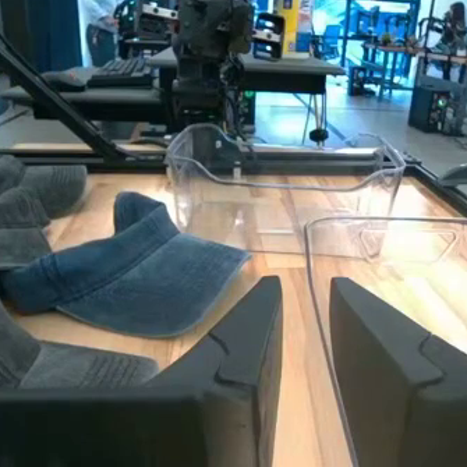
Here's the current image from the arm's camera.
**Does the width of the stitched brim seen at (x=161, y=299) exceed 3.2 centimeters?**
yep

